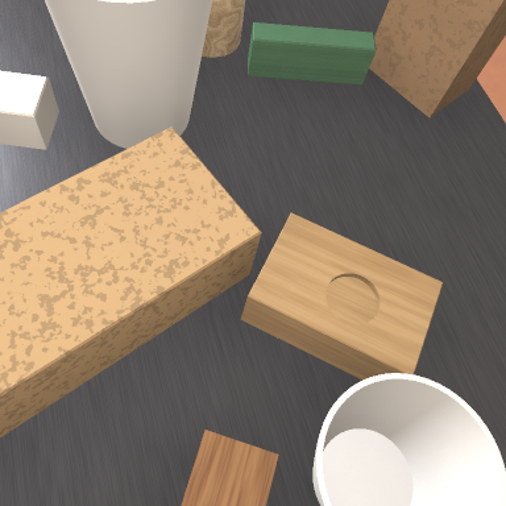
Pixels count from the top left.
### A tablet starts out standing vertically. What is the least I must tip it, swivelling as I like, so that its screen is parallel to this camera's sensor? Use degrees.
62°.

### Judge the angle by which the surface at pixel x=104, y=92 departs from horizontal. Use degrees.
83°.

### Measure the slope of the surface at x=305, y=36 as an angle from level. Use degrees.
1°.

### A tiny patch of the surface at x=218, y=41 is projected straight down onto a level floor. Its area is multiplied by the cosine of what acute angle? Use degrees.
90°.

